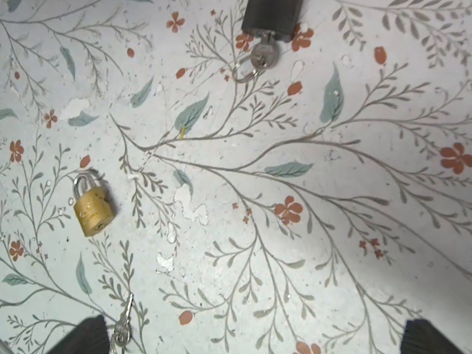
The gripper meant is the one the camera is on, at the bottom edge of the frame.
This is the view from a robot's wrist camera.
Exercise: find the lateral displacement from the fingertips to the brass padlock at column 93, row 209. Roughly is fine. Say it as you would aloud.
Left by eleven centimetres
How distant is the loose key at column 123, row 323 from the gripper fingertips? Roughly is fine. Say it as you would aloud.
Sixteen centimetres
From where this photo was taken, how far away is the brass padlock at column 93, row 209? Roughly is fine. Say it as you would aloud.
Twenty-three centimetres
